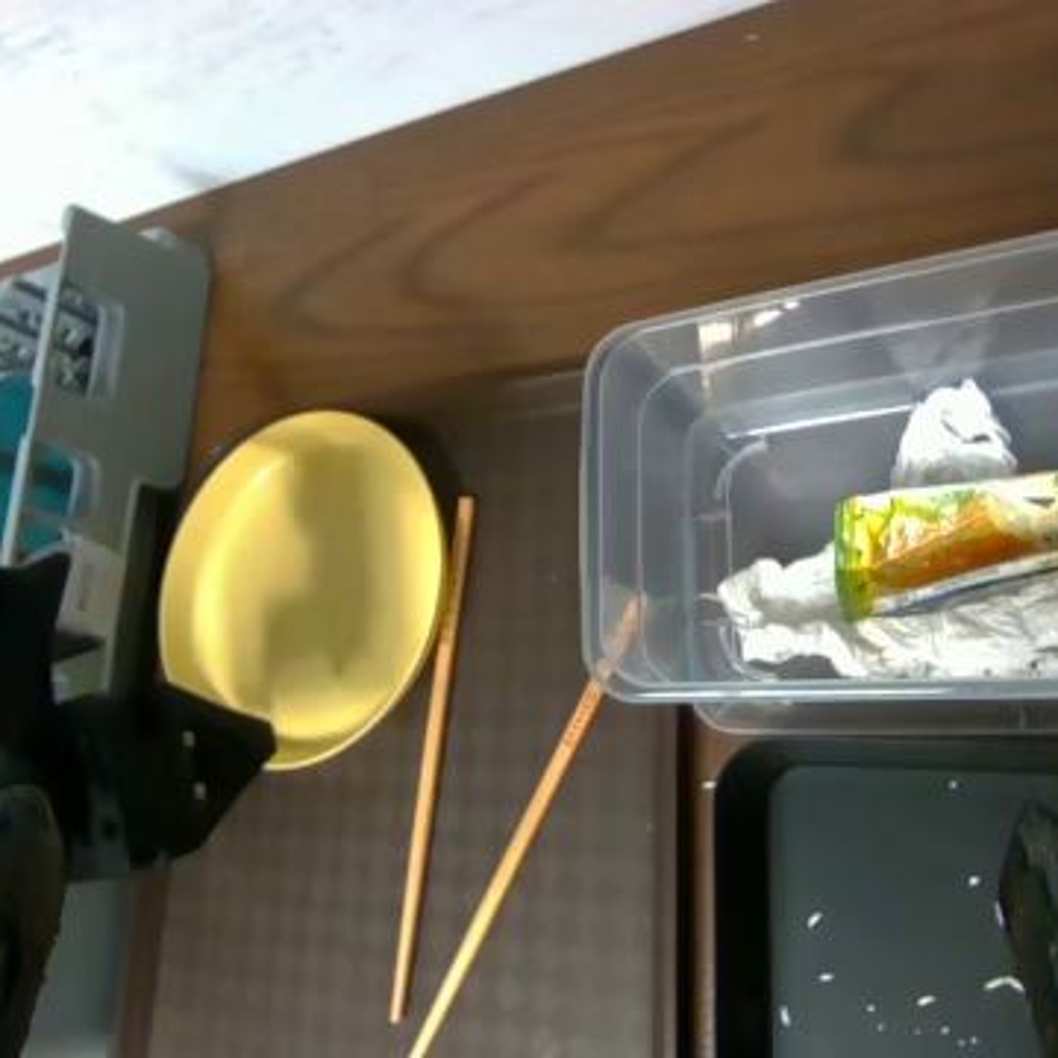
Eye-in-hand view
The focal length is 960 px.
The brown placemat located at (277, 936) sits 0.461 meters from the camera.
